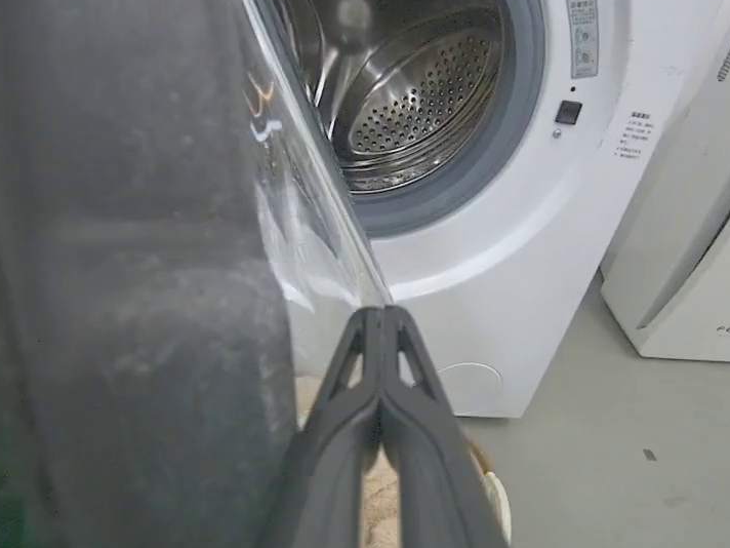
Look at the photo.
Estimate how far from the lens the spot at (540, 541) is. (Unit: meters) 0.624 meters
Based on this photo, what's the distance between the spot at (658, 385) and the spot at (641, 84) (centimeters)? 64.3 centimeters
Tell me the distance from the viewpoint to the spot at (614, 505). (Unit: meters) 0.680 meters
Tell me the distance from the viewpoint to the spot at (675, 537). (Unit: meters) 0.645 meters
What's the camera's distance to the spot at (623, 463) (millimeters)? 741 millimeters
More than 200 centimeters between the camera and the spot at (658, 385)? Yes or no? no
